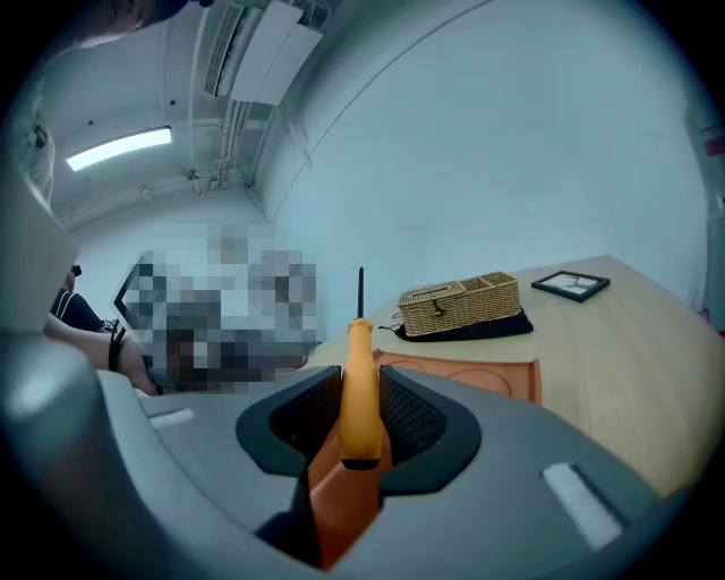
| closest between the spot at (233, 192) and the handle @ (359, 384) | the handle @ (359, 384) |
| closer one (the spot at (417, 326), the spot at (394, 269)) | the spot at (417, 326) |
| 3D distance between the spot at (315, 305) and the handle @ (359, 384) | 2.15 metres |
| depth of the spot at (323, 209) | 1.41 metres |
| depth of the spot at (315, 305) | 2.15 metres |
| the spot at (394, 269) → the spot at (417, 326) length | 0.70 metres |
| camera range to the spot at (259, 173) | 2.23 metres |
| measured depth of the spot at (286, 280) | 1.89 metres |
